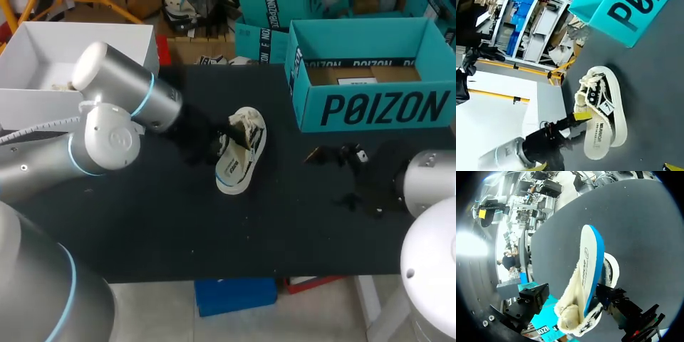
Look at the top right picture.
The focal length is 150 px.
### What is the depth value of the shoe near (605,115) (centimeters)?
35.3

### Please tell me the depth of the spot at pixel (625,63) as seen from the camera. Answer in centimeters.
42.3

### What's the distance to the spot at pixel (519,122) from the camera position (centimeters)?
195.3

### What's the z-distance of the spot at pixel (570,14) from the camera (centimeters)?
241.6

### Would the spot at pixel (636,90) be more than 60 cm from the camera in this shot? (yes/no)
No

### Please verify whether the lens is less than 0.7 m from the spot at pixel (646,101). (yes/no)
Yes

